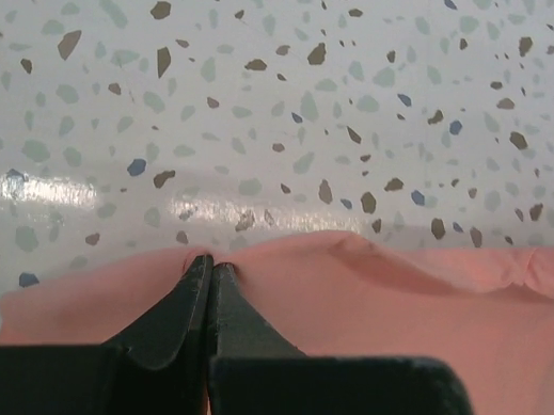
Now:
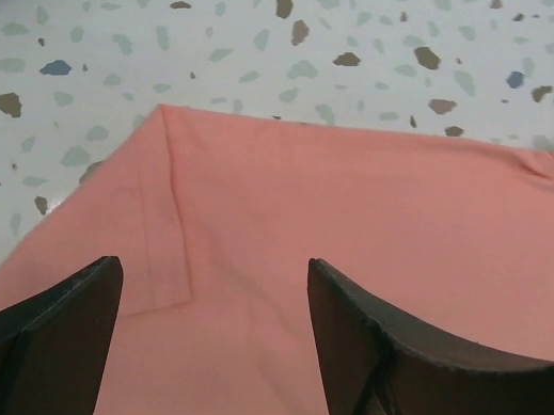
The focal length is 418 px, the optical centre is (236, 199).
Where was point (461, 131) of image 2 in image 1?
[361, 13]
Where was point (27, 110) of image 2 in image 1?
out of view
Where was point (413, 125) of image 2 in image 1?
[324, 7]
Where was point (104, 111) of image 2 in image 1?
out of view
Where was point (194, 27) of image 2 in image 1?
out of view
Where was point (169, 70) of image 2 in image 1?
out of view
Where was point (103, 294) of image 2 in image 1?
on the gripper
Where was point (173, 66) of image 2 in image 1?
out of view
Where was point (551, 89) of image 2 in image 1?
out of view
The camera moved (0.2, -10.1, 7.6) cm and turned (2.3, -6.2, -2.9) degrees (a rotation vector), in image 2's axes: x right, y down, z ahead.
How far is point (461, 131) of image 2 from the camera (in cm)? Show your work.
Match in image 1: (361, 13)
Lens distortion: small
With the camera's turn undone = (361, 13) rotated by (-2.3, 6.2, 2.9) degrees = (419, 34)
Disparity in y = 34 - 131 = -97 px
Pixels from centre = 34 - 199 = -165 px
Depth = (focal length · move down - pixels from centre · move ahead) / disparity = (418 · (-10.1) - (-165) · 7.6) / (-97) = (-4221.8 - (-1254)) / (-97) = -2967.8 / (-97) = 30.6 cm
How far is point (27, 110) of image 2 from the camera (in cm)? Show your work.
Match in image 1: out of view, so can't triangulate
Depth by eye ≈ 27.0 cm
